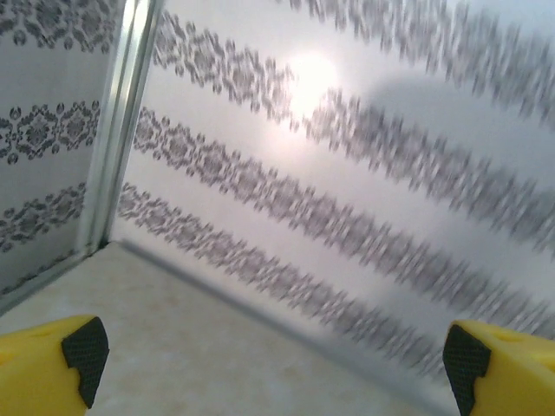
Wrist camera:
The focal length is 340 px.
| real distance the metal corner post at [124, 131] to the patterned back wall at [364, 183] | 364 millimeters |
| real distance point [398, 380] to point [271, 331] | 226 millimeters |
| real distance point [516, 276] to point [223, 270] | 432 millimeters |
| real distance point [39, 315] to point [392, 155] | 496 millimeters |
